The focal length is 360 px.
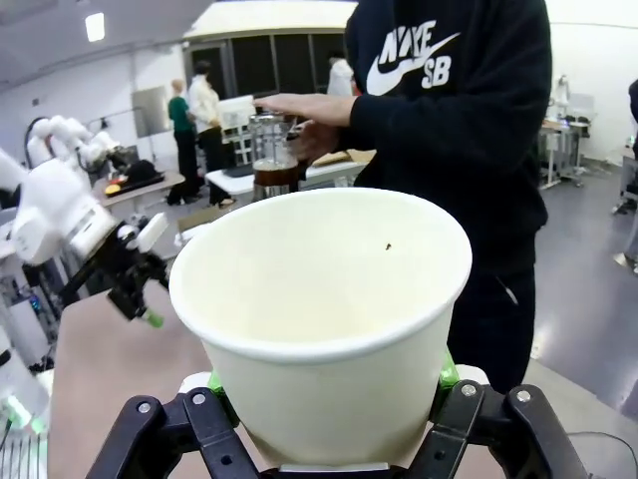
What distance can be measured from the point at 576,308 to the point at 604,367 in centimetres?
55.3

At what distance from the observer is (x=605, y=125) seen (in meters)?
4.370

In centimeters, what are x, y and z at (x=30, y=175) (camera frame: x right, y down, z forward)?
(-45.8, -11.5, 43.9)

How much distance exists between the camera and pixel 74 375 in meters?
0.579

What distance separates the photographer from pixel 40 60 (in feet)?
11.836

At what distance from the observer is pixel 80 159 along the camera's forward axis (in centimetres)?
193.3

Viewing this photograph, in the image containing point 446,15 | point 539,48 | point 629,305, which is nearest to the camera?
point 539,48

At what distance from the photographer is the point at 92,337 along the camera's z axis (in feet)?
2.265

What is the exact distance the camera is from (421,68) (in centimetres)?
46.6

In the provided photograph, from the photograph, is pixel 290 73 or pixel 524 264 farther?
pixel 290 73

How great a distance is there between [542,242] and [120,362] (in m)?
3.101

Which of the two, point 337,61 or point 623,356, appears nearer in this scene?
point 623,356

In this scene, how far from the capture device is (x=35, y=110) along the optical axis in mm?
4195

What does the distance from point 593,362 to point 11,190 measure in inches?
91.68

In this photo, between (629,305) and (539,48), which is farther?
(629,305)

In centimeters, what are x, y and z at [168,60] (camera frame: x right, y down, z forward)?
(-257.8, -320.7, 530.8)

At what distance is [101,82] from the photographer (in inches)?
187.05

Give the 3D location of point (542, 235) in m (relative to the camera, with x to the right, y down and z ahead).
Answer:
(1.993, -0.111, 2.824)

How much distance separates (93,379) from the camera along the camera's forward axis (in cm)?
56.9

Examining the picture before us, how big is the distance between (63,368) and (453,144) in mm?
812

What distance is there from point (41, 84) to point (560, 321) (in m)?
6.969

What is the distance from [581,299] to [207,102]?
13.559 ft

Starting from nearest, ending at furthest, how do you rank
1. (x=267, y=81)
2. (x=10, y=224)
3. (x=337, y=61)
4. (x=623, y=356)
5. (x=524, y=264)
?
(x=524, y=264) → (x=623, y=356) → (x=10, y=224) → (x=337, y=61) → (x=267, y=81)
